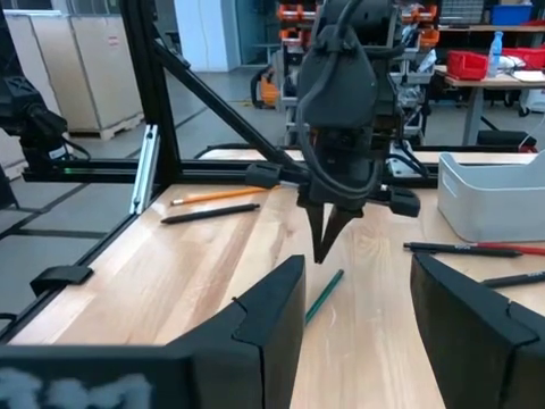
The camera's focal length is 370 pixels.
I can touch the green pencil at [328, 289] with my fingertips by moving 0.4cm left, 17.0cm down and 24.9cm forward.
Along the tool axis, the white bin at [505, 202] sits beyond the tool tip by 32.3cm.
Right now, the red pencil at [530, 250] is 42.9cm from the gripper tips.
